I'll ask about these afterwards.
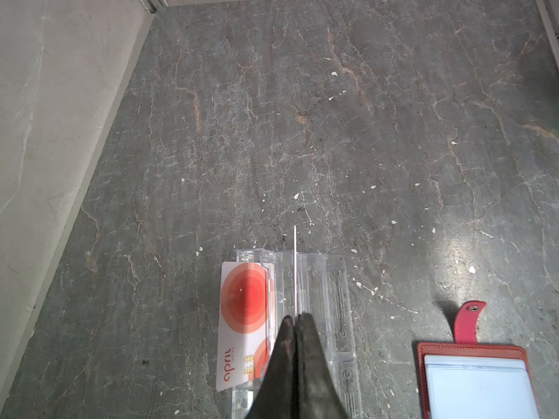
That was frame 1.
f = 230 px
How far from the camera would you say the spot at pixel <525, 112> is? Roughly 29.3 cm
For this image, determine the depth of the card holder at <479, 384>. Roughly 22.2 cm
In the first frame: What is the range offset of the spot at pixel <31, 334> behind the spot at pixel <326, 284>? Roughly 6.0 cm
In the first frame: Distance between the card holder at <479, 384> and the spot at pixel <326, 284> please Roughly 17.2 cm
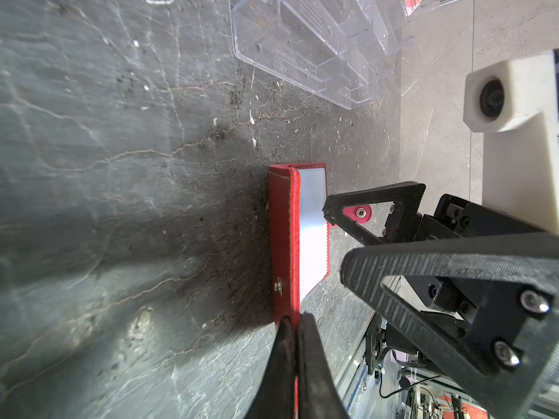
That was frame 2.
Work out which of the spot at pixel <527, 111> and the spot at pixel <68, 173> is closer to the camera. The spot at pixel <68, 173>
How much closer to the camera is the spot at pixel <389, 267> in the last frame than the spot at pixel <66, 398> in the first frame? 22.0 cm
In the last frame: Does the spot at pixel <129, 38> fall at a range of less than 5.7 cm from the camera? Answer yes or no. No
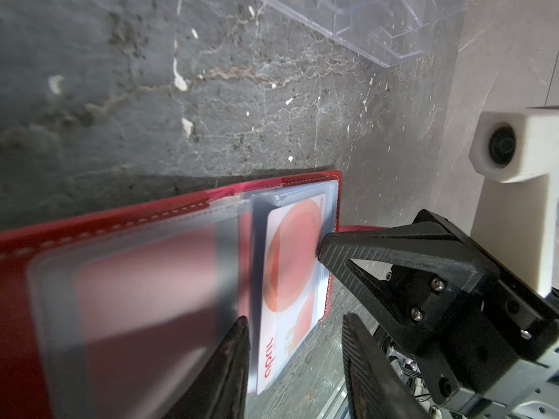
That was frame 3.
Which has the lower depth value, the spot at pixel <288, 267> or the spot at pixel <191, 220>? The spot at pixel <191, 220>
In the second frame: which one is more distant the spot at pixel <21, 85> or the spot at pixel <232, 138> The spot at pixel <232, 138>
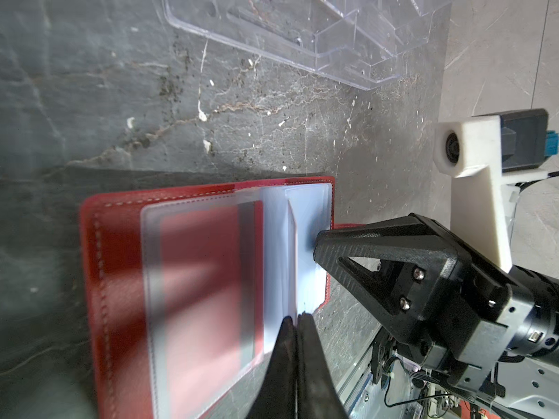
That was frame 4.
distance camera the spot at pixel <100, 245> Roughly 8.2 cm
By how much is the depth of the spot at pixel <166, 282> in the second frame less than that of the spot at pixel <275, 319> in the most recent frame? 4.7 cm
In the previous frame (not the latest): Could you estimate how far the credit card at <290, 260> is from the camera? Roughly 11.8 cm
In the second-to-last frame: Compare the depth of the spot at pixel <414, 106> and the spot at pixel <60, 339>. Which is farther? The spot at pixel <414, 106>
